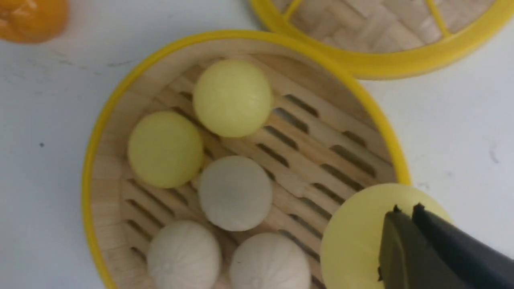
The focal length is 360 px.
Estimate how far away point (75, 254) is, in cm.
34.1
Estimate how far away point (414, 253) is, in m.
0.089
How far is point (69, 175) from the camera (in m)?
0.352
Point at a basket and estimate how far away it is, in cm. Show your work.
Position in the image: (323, 147)
Edge pixels: (84, 159), (404, 159)
Apparent size = 404 - 84 = 320 px
True size ≈ 21.6 cm
Distance from the camera = focal length · true size / apparent size = 360 · 21.6 / 320 = 24.3 cm
